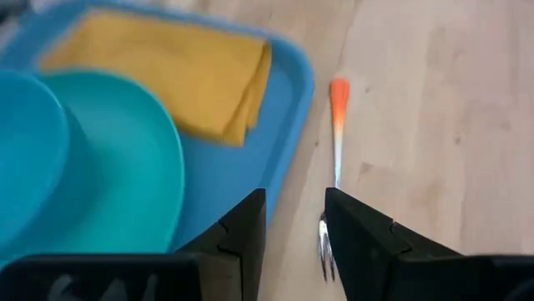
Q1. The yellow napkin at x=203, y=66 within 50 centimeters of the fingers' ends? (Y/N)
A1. Y

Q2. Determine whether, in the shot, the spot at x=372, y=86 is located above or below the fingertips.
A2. above

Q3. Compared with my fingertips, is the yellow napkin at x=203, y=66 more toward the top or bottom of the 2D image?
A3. top

